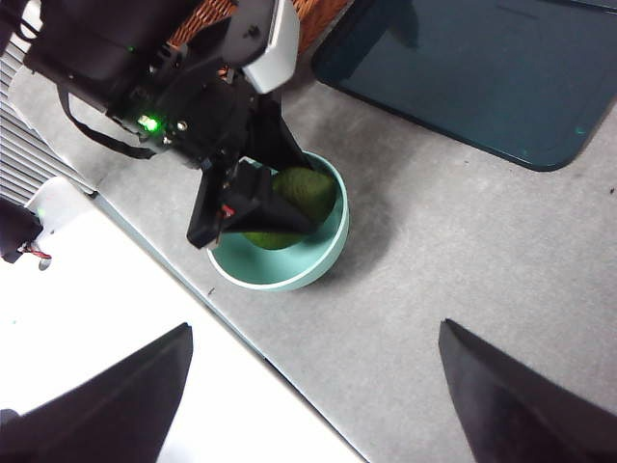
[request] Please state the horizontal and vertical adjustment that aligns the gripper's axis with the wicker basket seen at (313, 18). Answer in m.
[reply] In the gripper's frame, pointing the fingers straight at the wicker basket seen at (313, 18) calls for a shift of 0.002 m left and 0.111 m up.
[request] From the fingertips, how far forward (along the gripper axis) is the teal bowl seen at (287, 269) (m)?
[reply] Counting only the direction the gripper points, the teal bowl seen at (287, 269) is ahead of the jaw tips by 0.220 m.
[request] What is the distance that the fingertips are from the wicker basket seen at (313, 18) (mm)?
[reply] The gap from the gripper tips to the wicker basket seen at (313, 18) is around 393 mm.
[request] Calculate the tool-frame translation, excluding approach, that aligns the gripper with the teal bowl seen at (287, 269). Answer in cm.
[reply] In the end effector's frame, pointing the fingers straight at the teal bowl seen at (287, 269) calls for a shift of 2.4 cm left and 8.9 cm down.
